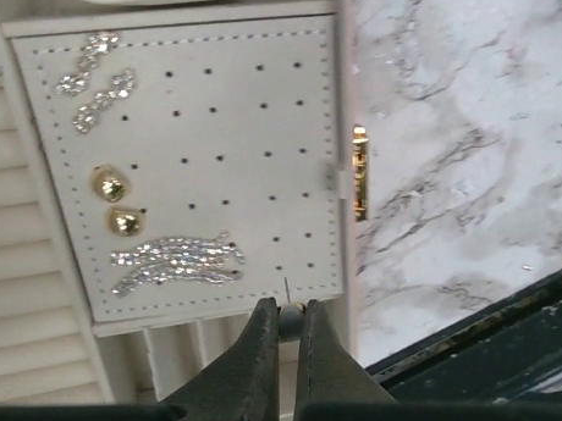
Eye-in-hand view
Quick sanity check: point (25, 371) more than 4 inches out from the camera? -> Yes
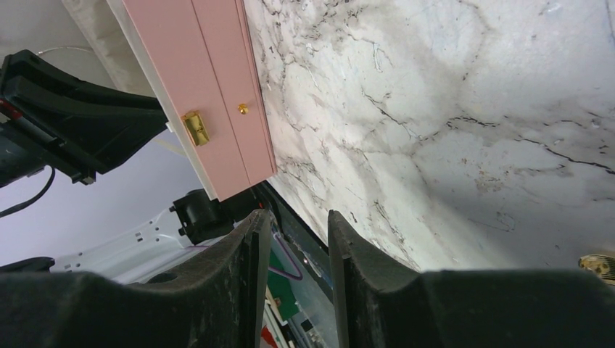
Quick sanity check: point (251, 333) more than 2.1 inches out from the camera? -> Yes
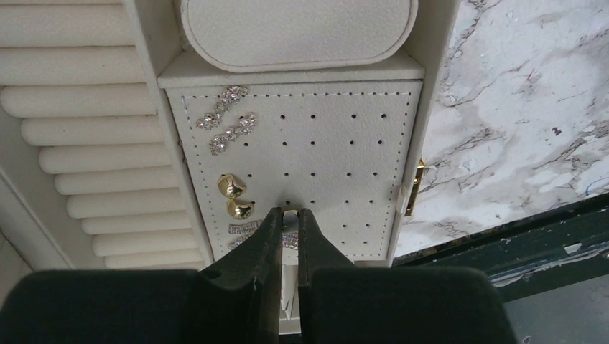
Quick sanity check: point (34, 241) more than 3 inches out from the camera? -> Yes
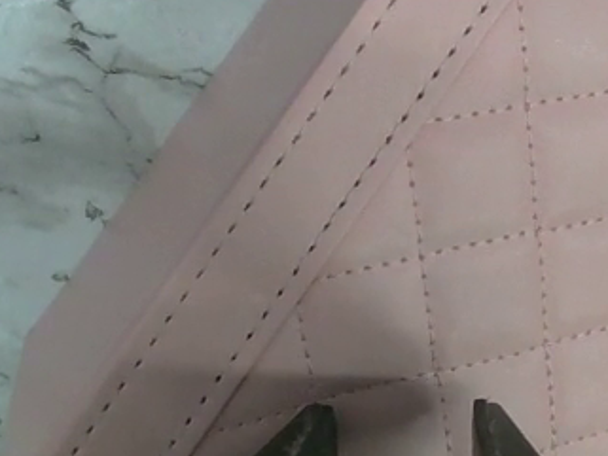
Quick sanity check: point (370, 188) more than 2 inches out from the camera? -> Yes
